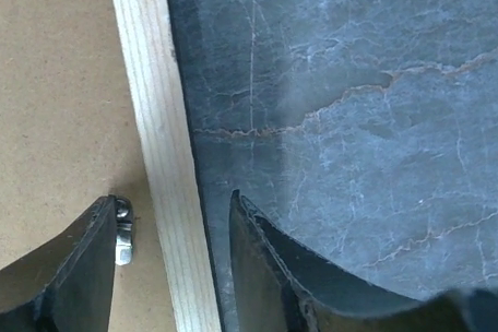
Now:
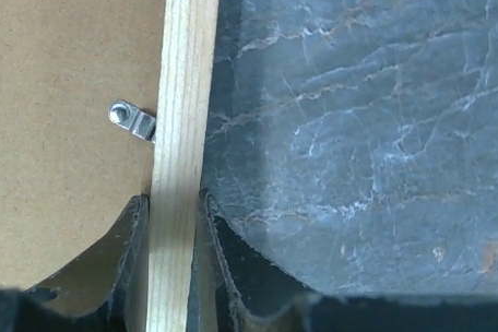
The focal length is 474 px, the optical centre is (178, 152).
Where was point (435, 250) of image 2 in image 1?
out of view
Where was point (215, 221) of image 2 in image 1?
on the gripper
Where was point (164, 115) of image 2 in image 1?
moved
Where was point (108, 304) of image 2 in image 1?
on the gripper
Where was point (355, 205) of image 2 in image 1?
out of view
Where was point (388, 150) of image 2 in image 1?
out of view
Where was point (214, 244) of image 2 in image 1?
on the gripper
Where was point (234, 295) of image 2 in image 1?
on the gripper
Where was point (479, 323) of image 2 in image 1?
on the gripper
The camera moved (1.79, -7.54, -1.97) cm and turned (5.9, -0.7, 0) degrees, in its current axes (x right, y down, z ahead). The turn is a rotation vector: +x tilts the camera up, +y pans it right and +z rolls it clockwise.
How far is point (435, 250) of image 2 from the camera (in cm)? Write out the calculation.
Match in image 1: out of view, so can't triangulate
Depth by eye ~ 16.3 cm
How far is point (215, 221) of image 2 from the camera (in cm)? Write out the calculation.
Match in image 1: it moves with the camera, so can't triangulate
Depth by eye ~ 11.7 cm
